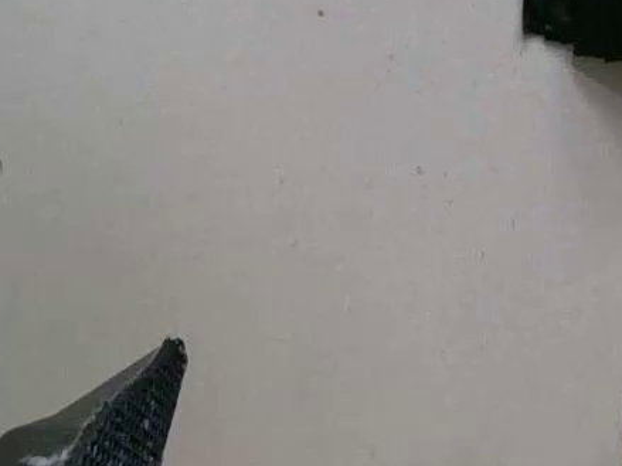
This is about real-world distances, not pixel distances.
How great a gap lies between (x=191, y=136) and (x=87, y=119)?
8.1cm

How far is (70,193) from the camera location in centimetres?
58.8

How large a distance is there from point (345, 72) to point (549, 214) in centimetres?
18.5

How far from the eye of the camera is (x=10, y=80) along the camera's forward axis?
570 millimetres

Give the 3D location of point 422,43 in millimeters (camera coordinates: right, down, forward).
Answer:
(86, -107, 526)

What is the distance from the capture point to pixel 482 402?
23.50 inches

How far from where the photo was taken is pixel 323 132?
0.552 metres

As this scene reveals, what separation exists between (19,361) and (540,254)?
0.454 meters

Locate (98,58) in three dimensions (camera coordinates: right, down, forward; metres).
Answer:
(-0.158, -0.098, 0.558)

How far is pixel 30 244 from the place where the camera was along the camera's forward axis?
60.3 centimetres

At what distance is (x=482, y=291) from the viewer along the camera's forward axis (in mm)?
570

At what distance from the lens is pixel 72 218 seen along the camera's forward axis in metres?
0.593

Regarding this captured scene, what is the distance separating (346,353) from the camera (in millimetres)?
599

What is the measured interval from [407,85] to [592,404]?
0.891 ft

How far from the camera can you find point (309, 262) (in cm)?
58.2

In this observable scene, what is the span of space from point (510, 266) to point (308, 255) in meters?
0.169

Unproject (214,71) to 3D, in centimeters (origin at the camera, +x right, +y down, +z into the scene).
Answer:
(-7.1, -9.1, 55.0)

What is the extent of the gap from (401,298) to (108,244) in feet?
0.801
